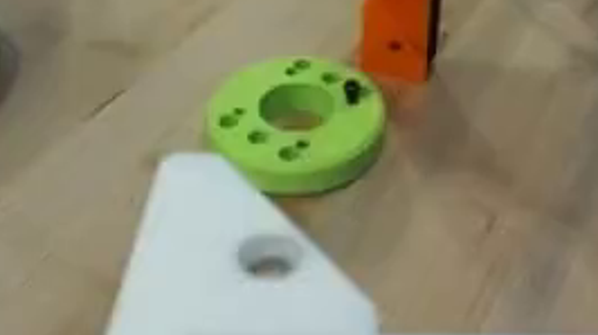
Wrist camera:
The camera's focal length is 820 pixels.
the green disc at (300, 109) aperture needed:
8.6 centimeters.
